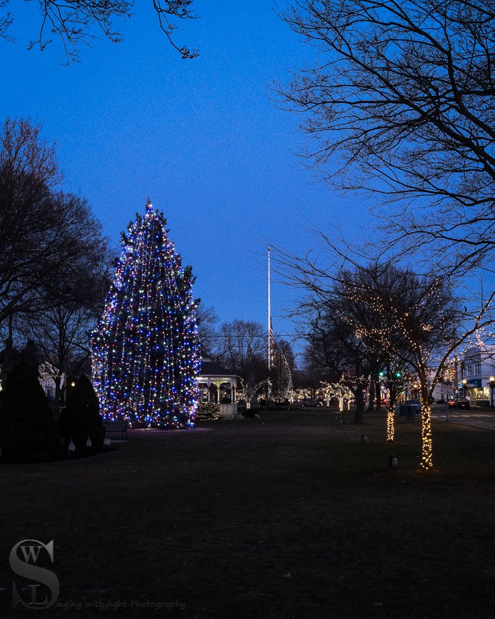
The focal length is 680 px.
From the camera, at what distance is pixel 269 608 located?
5.29 metres

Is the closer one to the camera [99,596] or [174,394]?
[99,596]

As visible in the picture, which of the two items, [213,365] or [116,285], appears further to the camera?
[213,365]

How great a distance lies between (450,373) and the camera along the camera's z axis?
23.0m

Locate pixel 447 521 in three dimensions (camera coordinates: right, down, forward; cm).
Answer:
(263, 278, 892)

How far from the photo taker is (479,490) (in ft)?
38.5

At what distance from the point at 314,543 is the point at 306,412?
61.5 meters

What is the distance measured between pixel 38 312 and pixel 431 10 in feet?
63.9

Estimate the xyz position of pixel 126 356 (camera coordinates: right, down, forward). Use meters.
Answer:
(-5.66, 2.22, 31.80)

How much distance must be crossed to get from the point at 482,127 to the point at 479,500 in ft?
18.8

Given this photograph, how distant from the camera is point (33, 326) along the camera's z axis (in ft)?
126

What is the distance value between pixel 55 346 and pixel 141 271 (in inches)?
547

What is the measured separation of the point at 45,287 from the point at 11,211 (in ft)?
8.42

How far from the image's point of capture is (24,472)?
14789 millimetres

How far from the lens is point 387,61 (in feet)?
28.3

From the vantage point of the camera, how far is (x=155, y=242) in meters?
33.8

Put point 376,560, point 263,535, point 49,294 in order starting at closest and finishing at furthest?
point 376,560
point 263,535
point 49,294

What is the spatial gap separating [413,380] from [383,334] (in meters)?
1.91

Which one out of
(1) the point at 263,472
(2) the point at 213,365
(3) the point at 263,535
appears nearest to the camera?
(3) the point at 263,535

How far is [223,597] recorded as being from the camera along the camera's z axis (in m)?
5.56

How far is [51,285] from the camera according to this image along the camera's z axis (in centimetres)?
2081

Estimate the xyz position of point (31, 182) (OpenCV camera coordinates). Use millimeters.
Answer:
(-6545, -3853, 20547)

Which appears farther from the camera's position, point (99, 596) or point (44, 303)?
point (44, 303)
